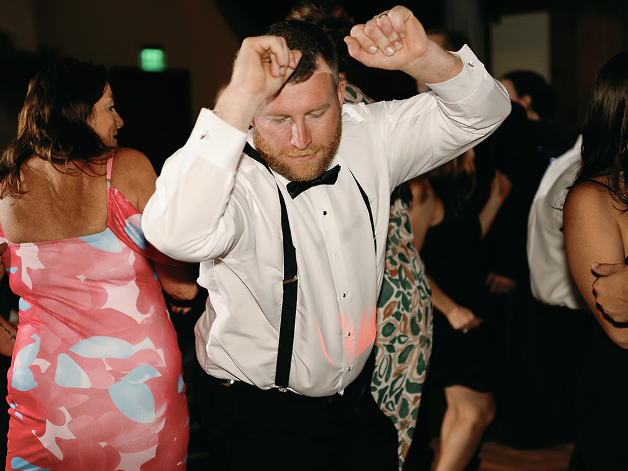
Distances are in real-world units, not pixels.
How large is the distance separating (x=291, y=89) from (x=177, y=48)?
7.74 meters

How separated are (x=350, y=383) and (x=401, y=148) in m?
0.54

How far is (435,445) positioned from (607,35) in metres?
5.43

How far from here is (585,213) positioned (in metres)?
1.73

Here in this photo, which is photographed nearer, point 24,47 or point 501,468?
point 501,468

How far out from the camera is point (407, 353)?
2328 millimetres

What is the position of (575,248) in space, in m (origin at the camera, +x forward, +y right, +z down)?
(1.75, 0.60, 0.03)

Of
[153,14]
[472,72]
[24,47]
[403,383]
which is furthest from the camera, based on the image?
[153,14]

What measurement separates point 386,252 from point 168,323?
2.49 feet

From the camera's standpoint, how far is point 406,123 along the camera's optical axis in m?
1.72

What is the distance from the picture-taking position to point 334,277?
1.57 metres

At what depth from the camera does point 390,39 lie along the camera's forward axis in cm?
148

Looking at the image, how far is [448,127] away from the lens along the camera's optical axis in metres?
1.65

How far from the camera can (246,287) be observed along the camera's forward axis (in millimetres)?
1533

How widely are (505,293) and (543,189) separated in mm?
1137

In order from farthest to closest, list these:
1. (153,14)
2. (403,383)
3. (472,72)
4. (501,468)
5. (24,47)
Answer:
(153,14), (24,47), (501,468), (403,383), (472,72)

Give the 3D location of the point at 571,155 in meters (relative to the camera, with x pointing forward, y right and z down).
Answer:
(2.55, 0.86, -0.27)

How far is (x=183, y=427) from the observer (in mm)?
1899

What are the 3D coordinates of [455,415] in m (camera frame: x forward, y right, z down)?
(2.85, 0.53, 0.67)

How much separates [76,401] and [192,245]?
75 cm

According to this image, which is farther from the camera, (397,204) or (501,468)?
(501,468)

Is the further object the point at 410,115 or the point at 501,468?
the point at 501,468

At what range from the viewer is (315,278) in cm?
154
